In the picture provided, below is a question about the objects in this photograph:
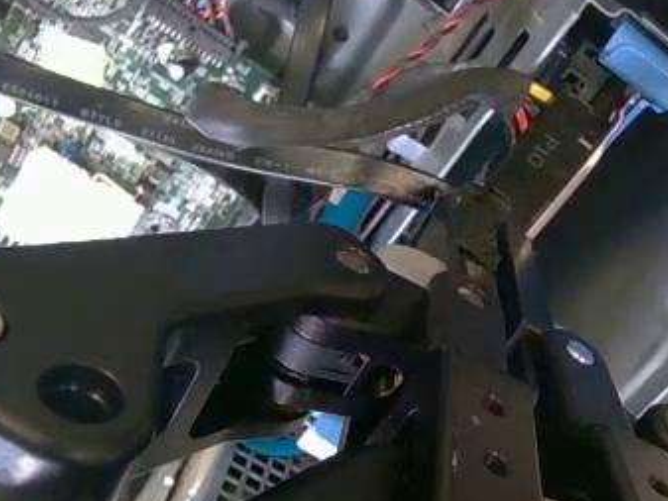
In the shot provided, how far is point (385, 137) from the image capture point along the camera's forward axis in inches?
5.22

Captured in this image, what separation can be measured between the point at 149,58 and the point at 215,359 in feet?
0.723

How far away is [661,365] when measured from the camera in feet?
0.589

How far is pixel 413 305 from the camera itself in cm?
11.4

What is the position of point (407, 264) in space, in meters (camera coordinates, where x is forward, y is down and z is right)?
(0.123, 0.002, 0.012)

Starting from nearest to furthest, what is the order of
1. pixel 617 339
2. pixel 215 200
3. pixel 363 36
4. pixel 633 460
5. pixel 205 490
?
pixel 633 460 < pixel 617 339 < pixel 205 490 < pixel 363 36 < pixel 215 200

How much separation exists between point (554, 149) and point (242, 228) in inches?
2.80

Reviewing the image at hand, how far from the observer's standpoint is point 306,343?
10.4 centimetres

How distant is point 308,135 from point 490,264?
1.48 inches

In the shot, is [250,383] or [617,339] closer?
[250,383]

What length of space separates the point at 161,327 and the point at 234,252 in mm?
20

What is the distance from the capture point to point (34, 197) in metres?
0.312

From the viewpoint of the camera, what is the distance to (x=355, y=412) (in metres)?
0.109

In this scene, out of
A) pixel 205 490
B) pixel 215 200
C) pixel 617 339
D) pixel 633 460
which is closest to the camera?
pixel 633 460

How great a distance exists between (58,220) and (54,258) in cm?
24.1

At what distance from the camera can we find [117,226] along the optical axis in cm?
31.6

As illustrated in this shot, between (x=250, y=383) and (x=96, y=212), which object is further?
(x=96, y=212)

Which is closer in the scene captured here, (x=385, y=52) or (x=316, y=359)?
(x=316, y=359)

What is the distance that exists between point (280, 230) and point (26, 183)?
0.226m

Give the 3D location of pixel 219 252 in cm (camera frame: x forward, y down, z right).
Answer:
(10.0, 0.0, -1.4)

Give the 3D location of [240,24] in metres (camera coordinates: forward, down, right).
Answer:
(0.286, -0.079, -0.032)

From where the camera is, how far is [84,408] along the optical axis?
0.074 metres

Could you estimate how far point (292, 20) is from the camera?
0.276 metres
